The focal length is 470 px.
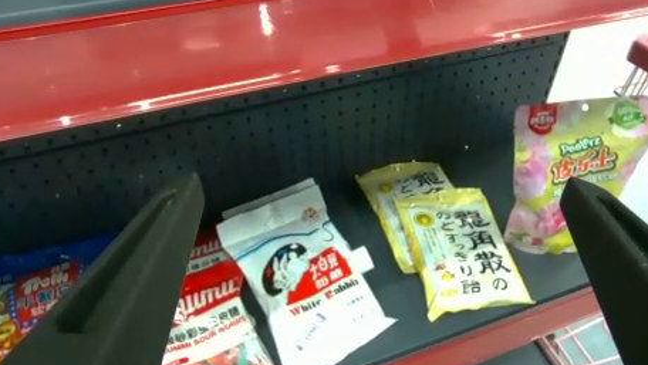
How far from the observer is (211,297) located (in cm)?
52.3

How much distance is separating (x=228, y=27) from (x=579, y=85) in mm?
722

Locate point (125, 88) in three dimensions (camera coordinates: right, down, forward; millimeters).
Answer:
(-84, -39, 206)

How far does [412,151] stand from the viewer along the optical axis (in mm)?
724

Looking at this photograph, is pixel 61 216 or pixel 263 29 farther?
pixel 61 216

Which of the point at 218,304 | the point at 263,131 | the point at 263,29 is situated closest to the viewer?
the point at 263,29

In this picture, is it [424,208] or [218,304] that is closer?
[218,304]

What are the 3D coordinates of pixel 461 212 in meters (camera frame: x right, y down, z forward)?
(0.189, 0.041, 0.633)

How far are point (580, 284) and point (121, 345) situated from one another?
2.023ft

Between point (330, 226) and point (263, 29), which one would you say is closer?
point (263, 29)

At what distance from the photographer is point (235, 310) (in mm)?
513

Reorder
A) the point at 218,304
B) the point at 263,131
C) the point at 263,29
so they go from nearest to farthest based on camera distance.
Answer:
the point at 263,29
the point at 218,304
the point at 263,131

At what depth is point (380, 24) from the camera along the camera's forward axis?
0.745ft

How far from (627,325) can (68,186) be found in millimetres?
607

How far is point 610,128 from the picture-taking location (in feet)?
1.75

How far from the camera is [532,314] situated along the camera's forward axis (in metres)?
0.56

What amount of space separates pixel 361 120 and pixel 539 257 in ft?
1.00

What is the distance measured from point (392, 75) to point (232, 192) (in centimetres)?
27.1

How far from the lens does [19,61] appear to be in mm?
194

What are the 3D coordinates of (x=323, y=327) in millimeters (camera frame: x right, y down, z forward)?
(-1, 163, 517)

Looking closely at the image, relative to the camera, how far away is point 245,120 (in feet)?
1.96

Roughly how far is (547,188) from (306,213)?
0.30m

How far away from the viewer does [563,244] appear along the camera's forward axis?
23.41 inches
